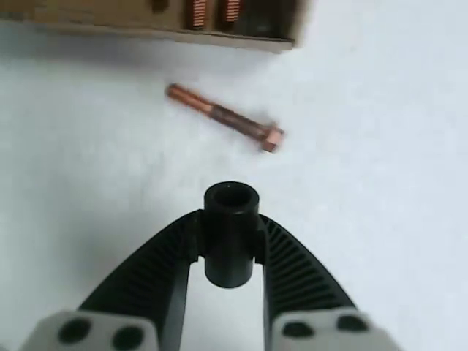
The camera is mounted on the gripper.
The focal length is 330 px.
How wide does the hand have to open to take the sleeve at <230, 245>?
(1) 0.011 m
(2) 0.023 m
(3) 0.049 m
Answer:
(2) 0.023 m
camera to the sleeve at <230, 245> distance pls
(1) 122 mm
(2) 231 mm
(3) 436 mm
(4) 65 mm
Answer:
(1) 122 mm
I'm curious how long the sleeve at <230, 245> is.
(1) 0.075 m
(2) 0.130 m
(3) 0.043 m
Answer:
(3) 0.043 m
